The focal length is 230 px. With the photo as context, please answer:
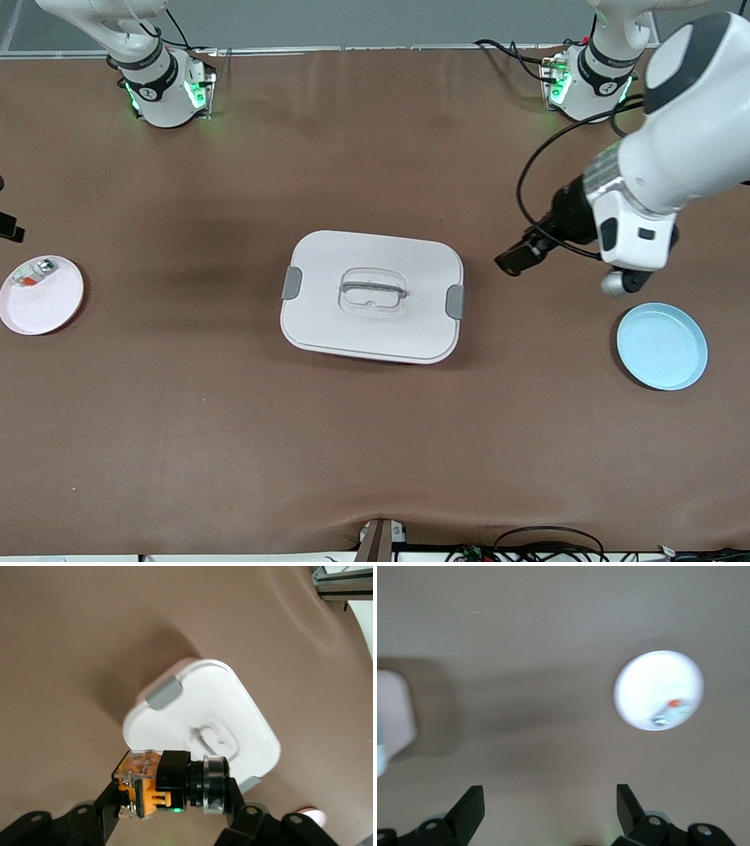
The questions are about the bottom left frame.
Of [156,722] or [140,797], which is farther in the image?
[156,722]

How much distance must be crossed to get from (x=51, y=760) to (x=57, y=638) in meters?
0.302

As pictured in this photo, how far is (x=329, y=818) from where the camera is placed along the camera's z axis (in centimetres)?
96.8

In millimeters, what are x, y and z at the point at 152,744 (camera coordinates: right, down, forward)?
(-68, 67, 426)

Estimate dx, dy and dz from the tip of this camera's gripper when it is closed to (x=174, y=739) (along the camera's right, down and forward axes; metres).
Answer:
(-0.016, -0.003, 0.269)

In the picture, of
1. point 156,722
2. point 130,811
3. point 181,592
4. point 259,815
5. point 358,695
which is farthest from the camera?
point 358,695

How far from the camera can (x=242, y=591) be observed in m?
0.490

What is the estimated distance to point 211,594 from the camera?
0.479 metres

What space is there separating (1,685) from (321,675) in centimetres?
78.3

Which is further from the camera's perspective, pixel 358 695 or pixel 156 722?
pixel 358 695

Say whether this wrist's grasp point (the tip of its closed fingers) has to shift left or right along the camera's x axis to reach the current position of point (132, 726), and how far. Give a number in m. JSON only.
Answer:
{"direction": "left", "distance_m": 0.089}

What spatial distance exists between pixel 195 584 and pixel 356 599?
31.7cm

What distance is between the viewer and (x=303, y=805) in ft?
2.896

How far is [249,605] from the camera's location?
0.506m

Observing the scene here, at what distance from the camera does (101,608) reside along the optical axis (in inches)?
17.51

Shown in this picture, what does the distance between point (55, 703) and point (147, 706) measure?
0.835 ft

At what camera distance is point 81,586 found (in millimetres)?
422

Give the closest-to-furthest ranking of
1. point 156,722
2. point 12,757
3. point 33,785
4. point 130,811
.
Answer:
point 130,811, point 156,722, point 12,757, point 33,785

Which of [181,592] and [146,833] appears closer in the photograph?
[181,592]

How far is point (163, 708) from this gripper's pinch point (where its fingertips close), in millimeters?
242

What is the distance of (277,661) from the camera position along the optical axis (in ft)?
1.906

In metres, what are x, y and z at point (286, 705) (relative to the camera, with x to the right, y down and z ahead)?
(0.283, -0.008, 0.649)

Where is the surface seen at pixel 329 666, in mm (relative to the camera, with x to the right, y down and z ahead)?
(395, -116, 624)

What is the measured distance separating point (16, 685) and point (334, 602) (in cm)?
74.8

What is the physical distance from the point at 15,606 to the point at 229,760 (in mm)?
511

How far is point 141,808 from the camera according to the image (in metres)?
0.126

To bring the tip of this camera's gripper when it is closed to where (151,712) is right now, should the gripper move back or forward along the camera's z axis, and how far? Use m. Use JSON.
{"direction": "forward", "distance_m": 0.231}
